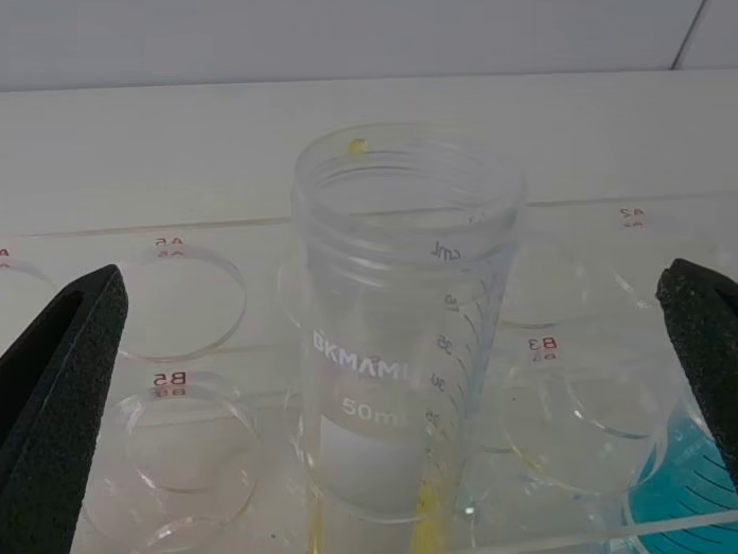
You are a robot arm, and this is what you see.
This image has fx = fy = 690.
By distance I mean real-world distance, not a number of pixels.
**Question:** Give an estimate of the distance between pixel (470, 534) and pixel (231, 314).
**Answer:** around 10.2cm

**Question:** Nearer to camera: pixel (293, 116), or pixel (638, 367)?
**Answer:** pixel (638, 367)

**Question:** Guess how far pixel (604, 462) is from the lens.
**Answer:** around 20.0cm

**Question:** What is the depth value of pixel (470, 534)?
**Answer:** around 18.1cm

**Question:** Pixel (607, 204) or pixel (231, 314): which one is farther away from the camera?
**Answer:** pixel (607, 204)

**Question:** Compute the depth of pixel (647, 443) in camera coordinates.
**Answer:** around 20.5cm

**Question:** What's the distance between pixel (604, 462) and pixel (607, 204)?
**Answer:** around 11.8cm

